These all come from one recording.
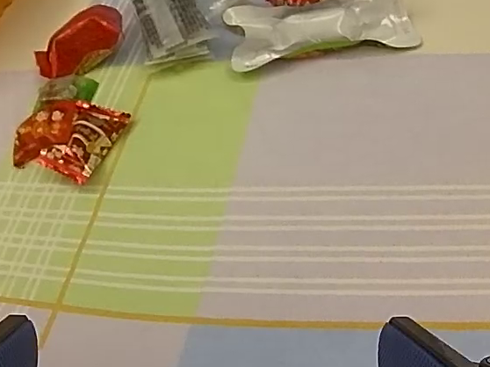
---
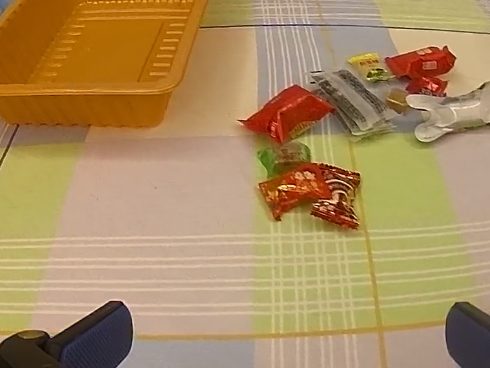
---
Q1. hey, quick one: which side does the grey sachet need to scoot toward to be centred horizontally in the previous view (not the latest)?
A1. right

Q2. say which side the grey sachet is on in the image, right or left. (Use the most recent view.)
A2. right

